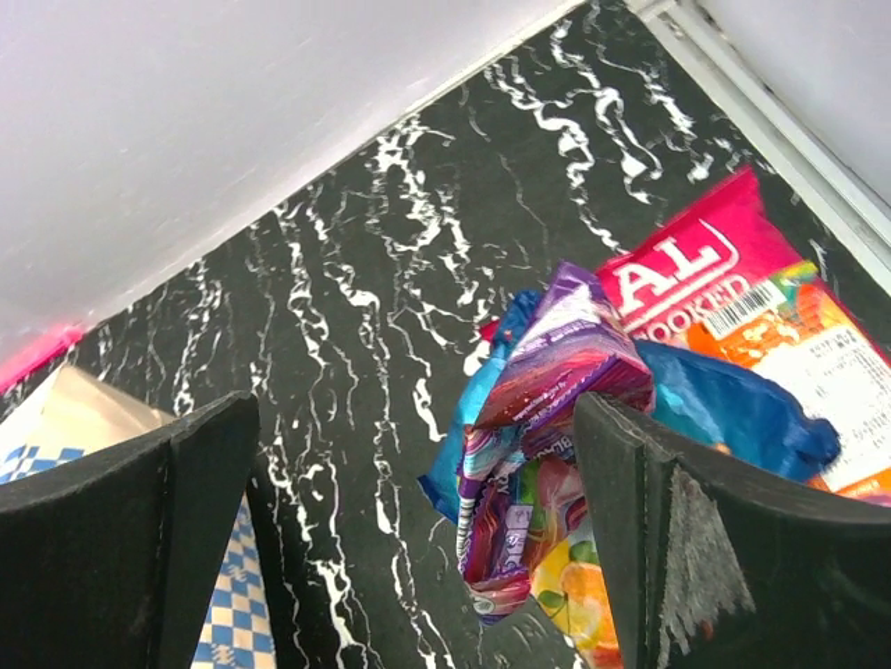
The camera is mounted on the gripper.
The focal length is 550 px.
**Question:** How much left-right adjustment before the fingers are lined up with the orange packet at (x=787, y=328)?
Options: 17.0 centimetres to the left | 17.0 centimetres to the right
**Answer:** 17.0 centimetres to the right

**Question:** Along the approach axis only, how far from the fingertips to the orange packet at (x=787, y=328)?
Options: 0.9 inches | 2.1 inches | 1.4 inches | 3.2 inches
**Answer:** 3.2 inches

